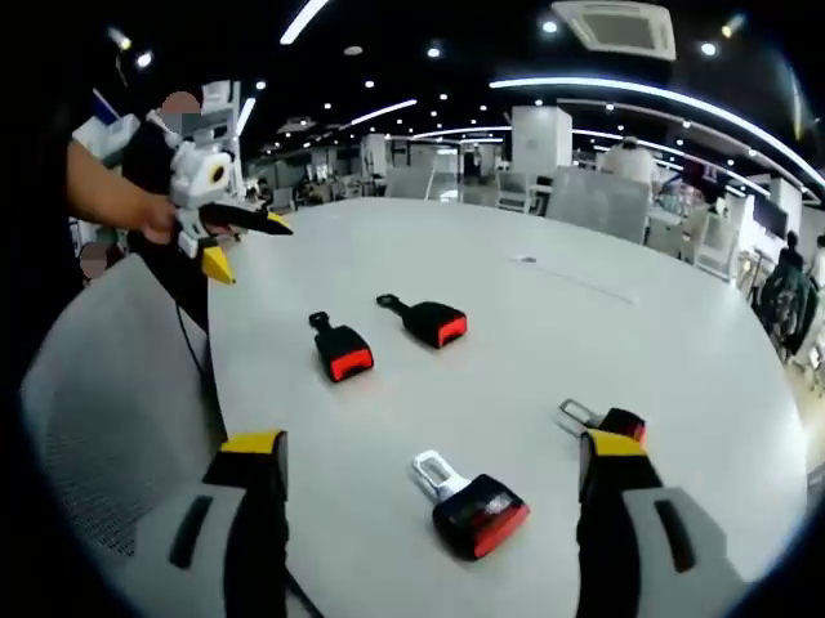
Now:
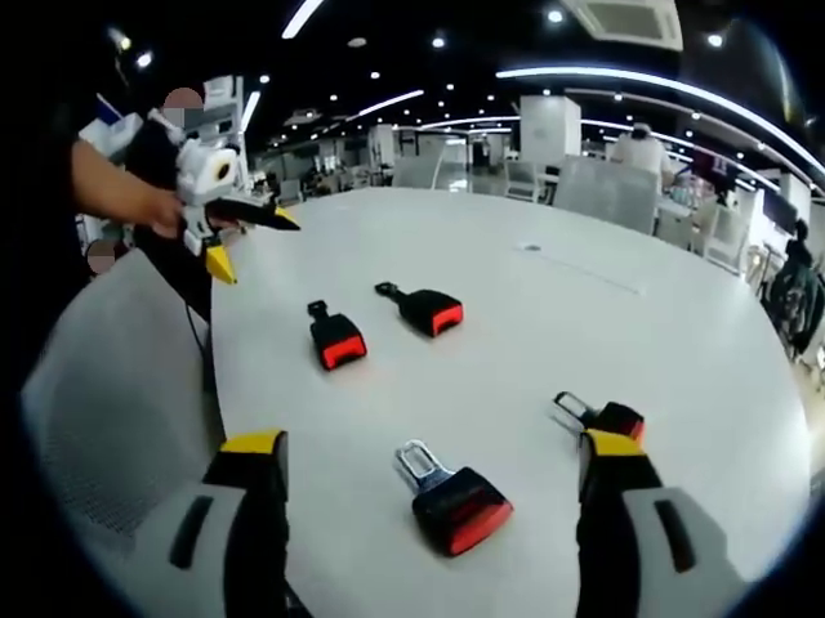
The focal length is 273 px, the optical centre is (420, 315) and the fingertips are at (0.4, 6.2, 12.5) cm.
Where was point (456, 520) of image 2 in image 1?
[477, 525]
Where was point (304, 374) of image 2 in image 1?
[310, 386]
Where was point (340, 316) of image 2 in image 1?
[345, 327]
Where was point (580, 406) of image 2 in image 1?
[585, 412]
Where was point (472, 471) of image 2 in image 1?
[488, 478]
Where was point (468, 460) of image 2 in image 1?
[482, 467]
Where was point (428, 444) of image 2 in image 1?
[442, 454]
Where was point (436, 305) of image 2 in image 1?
[441, 318]
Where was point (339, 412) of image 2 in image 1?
[348, 424]
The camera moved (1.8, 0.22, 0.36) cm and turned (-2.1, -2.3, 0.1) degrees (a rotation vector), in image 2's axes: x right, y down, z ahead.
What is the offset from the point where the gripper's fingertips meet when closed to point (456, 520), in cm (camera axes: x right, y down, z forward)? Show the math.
Match in image 1: (477, 525)
Lens distortion: too large to triangulate
Depth by eye ≈ 12.1 cm
Right of the camera ≈ 2.0 cm
Down from the camera ≈ 11.6 cm
Offset = (right, down, depth) - fingertips = (2.0, 11.6, 12.1) - (0.4, 6.2, 12.5) = (1.6, 5.4, -0.4) cm
Between the fingers? no
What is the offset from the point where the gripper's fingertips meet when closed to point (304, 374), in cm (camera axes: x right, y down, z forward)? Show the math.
Match in image 1: (310, 386)
Lens distortion: small
With the camera's turn undone = (310, 386) rotated by (2.1, 2.3, -0.1) degrees = (324, 375)
Shift in x = 324 - 304 = 20 px
Pixels from centre = 324 - 420 = -96 px
Depth = (focal length * move right - pixels from centre * move ahead) / shift = (273 * 1.8 - (-96) * 0.36) / 20 = (491.4 - (-34.56)) / 20 = 525.96 / 20 = 26.3 cm
Right of the camera ≈ -12.1 cm
Down from the camera ≈ 6.1 cm
Offset = (right, down, depth) - fingertips = (-12.1, 6.1, 26.3) - (0.4, 6.2, 12.5) = (-12.5, -0.1, 13.8) cm
Between the fingers? no
